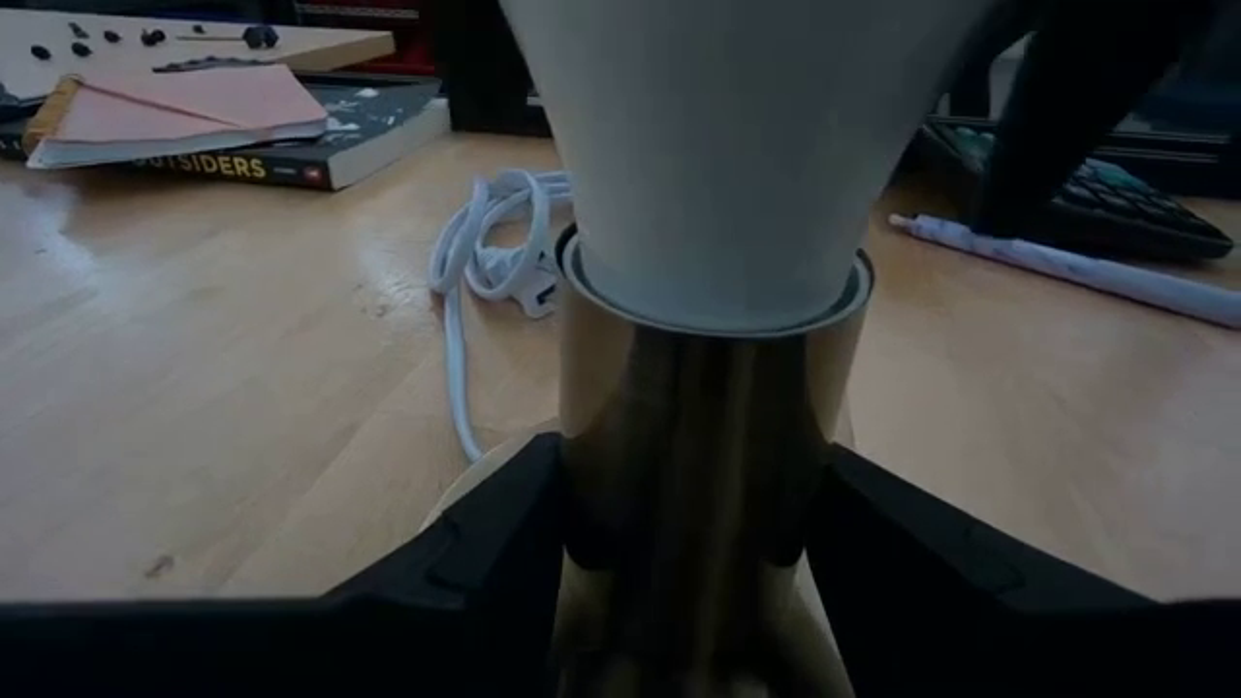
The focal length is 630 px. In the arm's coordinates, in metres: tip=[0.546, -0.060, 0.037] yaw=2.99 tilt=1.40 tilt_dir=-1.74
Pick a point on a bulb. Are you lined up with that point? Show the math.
Bulb: at (716, 134)
Spot straight below the gripper: (664, 591)
Error right in the image ≈ -0.005 m (measured in the arm's xy plane; from this camera angle, the point appears right of the landing spot)
Error up in the image ≈ -0.025 m (measured in the arm's xy plane; from this camera angle, the point appears above the landing spot)
Image right, in the arm's axes = (cos(yaw), sin(yaw)) = (cos(2.99), sin(2.99)) = (-0.989, 0.151)
Image up, in the arm's axes = (-sin(yaw), cos(yaw)) = (-0.151, -0.989)
Move = error right × image right + error up × image up = -0.005 × (-0.989, 0.151) + (-0.025) × (-0.151, -0.989) = (0.009, 0.024) m
New position = tip + move = (0.546, -0.060) + (0.009, 0.024) = (0.555, -0.036) m
Length of the move = √(0.009² + 0.024²) = 0.026 m
Lined up (within 0.02 m)? 0.026 ≥ 0.02, so no
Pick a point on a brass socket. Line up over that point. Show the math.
Brass socket: at (702, 483)
Spot straight below the gripper: (664, 591)
Error right in the image ≈ -0.001 m
Error up in the image ≈ -0.024 m (measured in the arm's xy plane; from this camera angle, the point appears above the landing spot)
Image right, in the arm's axes = (cos(yaw), sin(yaw)) = (cos(2.99), sin(2.99)) = (-0.989, 0.151)
Image up, in the arm's axes = (-sin(yaw), cos(yaw)) = (-0.151, -0.989)
Move = error right × image right + error up × image up = -0.001 × (-0.989, 0.151) + (-0.024) × (-0.151, -0.989) = (0.005, 0.024) m
New position = tip + move = (0.546, -0.060) + (0.005, 0.024) = (0.551, -0.036) m
Length of the move = √(0.005² + 0.024²) = 0.025 m
Lined up already (within 0.02 m)? 0.025 ≥ 0.02, so no
